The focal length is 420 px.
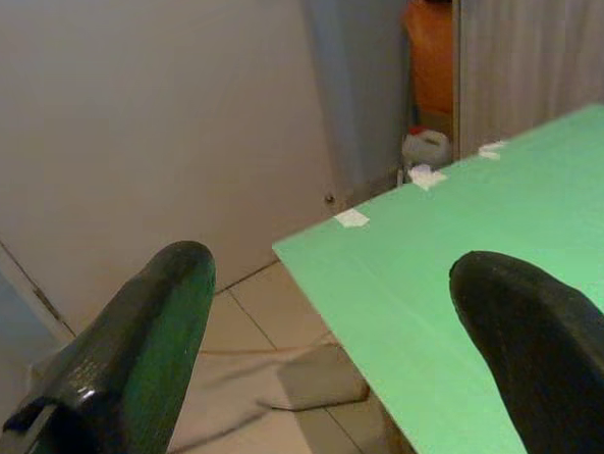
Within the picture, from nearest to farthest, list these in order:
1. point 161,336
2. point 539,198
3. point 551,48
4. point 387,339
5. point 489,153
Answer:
point 161,336
point 387,339
point 539,198
point 489,153
point 551,48

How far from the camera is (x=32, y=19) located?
0.794 m

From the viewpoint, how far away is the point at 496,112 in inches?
38.61

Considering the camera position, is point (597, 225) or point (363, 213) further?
point (363, 213)

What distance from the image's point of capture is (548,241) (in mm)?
451

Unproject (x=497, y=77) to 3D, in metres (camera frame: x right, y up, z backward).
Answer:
(0.447, 0.342, -0.939)

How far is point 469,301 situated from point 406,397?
28.4 cm

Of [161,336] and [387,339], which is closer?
[161,336]

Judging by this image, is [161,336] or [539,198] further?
[539,198]

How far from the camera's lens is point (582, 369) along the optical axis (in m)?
0.062

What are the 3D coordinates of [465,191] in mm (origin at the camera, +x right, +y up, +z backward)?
(227, 49, -570)

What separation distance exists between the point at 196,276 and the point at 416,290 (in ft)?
1.259

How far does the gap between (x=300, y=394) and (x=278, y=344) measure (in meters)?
0.156

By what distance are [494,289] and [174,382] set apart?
0.066 m

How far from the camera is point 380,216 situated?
0.572m

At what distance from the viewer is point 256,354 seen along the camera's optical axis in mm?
1031

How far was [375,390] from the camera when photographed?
0.355 metres

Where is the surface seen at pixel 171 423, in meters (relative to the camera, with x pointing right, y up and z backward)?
(-0.024, -0.037, -0.077)

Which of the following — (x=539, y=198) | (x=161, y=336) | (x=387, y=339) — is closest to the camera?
(x=161, y=336)

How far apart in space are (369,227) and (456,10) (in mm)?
683

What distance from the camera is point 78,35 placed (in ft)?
2.722

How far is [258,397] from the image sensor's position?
3.063 ft

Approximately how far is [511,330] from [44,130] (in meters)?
0.991
